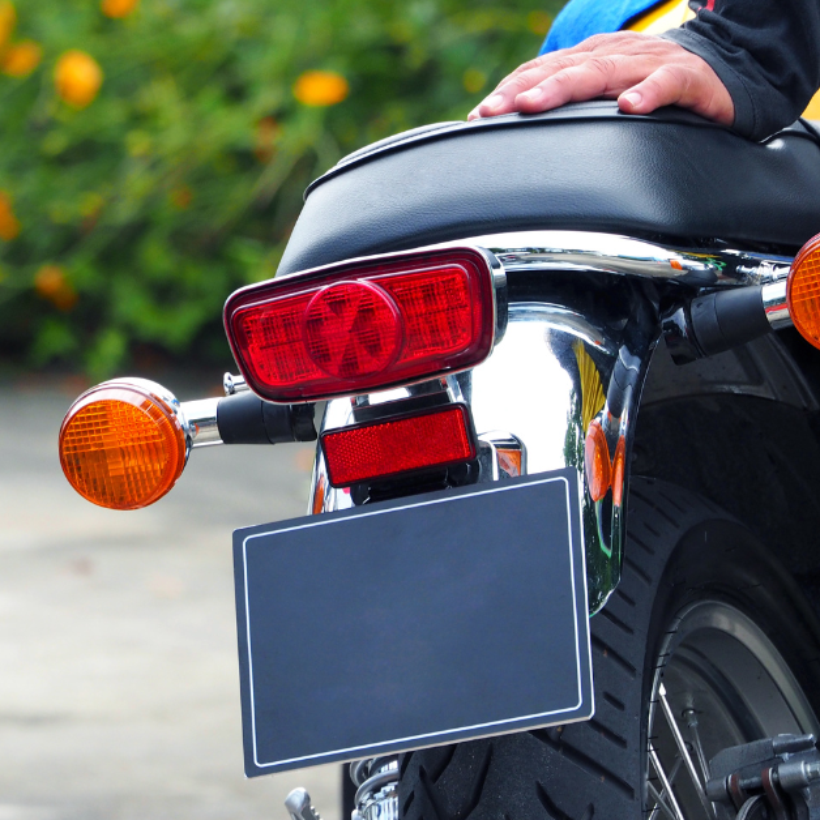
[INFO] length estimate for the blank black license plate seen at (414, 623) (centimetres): 20
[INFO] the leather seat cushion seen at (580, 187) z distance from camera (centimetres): 148
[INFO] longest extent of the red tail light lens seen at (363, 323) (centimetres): 15
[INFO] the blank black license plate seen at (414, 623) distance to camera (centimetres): 137
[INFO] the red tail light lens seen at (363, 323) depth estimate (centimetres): 141
